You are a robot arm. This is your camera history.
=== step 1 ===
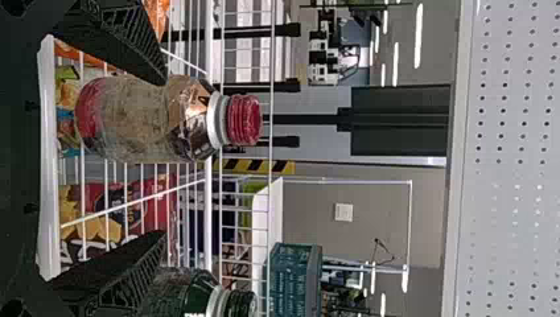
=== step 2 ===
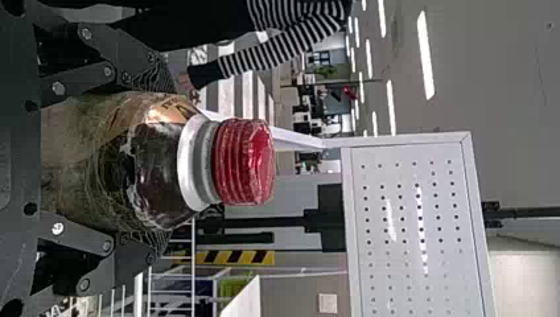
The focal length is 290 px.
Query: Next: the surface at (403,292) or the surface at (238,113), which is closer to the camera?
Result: surface at (403,292)
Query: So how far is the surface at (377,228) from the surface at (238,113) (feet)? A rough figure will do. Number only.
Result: 12
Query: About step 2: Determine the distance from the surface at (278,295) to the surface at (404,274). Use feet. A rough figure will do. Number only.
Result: 6
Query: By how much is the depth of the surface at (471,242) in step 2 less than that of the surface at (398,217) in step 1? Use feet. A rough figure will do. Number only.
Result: 5
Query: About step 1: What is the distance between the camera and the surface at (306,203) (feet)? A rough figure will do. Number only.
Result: 7
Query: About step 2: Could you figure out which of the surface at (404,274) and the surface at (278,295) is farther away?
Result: surface at (278,295)
